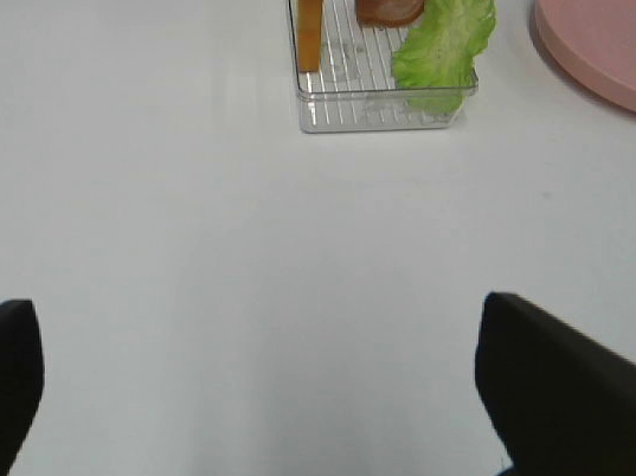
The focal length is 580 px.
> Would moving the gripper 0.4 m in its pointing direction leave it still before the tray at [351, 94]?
No
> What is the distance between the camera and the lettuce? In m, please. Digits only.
0.488
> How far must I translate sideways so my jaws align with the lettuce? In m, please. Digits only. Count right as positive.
+0.153
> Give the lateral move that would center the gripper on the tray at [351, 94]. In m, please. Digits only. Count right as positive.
+0.072
